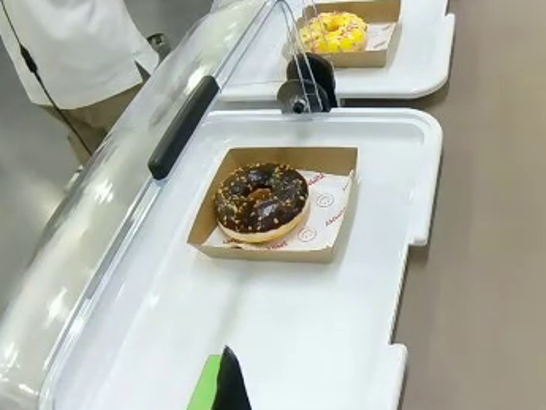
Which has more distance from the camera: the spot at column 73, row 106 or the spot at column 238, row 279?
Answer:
The spot at column 73, row 106
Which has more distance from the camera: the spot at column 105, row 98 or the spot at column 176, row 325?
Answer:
The spot at column 105, row 98
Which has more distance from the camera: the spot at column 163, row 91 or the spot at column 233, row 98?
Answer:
The spot at column 233, row 98
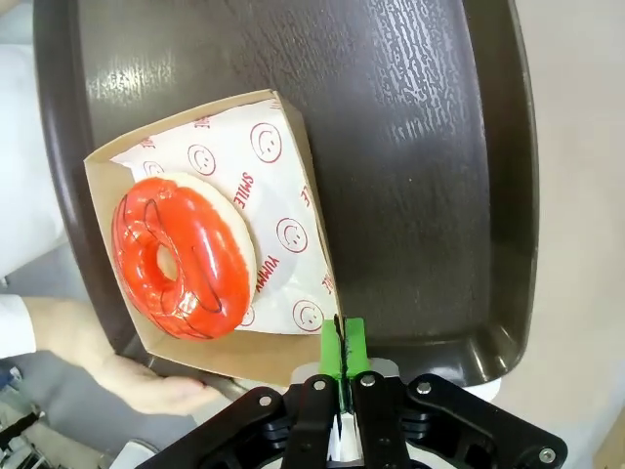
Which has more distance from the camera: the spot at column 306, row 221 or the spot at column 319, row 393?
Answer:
The spot at column 306, row 221
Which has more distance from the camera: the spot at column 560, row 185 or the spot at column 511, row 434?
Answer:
The spot at column 560, row 185
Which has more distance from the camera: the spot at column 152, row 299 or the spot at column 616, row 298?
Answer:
The spot at column 616, row 298
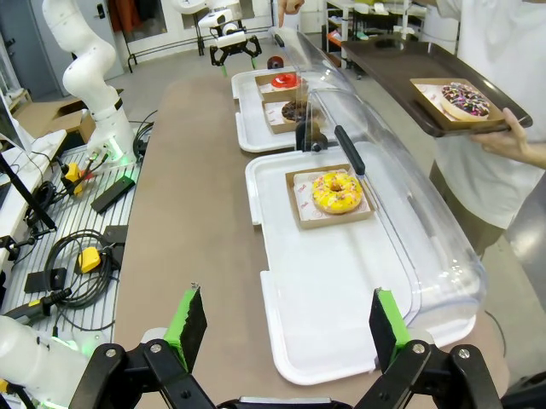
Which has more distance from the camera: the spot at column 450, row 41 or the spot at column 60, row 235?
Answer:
The spot at column 450, row 41
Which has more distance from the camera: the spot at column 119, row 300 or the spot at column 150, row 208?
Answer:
The spot at column 150, row 208
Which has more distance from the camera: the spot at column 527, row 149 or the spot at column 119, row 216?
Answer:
The spot at column 119, row 216
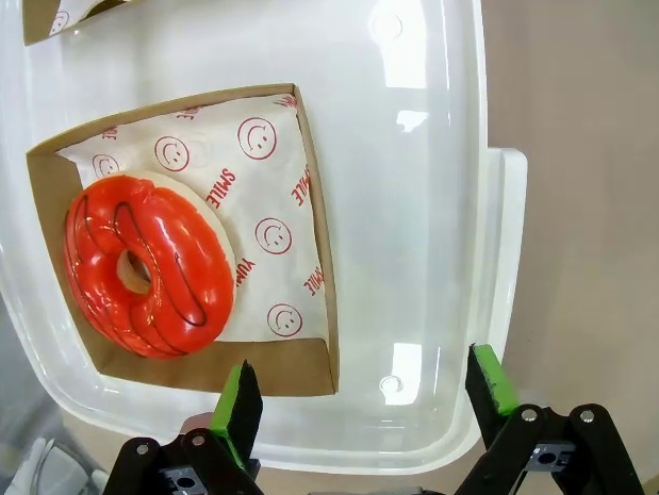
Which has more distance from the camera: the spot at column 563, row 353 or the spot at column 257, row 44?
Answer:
The spot at column 563, row 353
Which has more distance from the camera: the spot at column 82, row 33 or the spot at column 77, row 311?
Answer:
The spot at column 77, row 311
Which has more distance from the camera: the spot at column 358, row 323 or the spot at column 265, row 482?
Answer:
The spot at column 265, row 482
